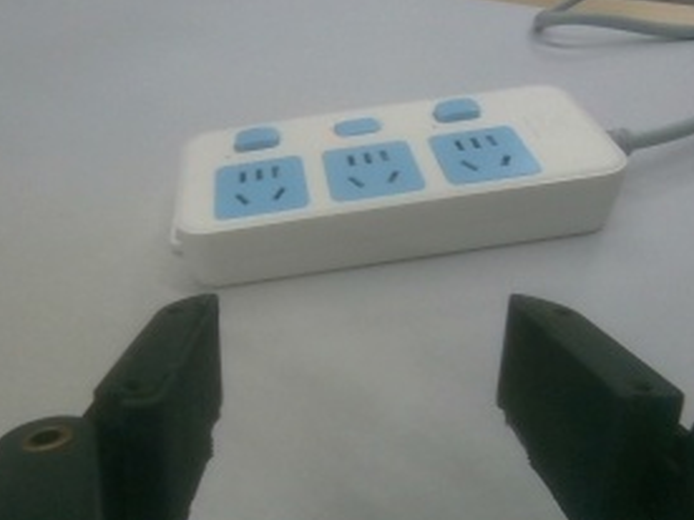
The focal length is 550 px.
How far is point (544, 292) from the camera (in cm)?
19.4
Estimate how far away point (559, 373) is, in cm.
8.1
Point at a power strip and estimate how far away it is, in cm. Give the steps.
Position in the image: (423, 177)
Edge pixels: (176, 213), (619, 150)
Apparent size = sqrt((619 - 176)**2 + (213 - 150)**2) = 447 px
Physical size ~ 16.4 cm
Depth = focal length * physical size / apparent size = 550 * 16.4 / 447 = 20.2 cm
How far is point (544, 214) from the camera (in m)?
0.201
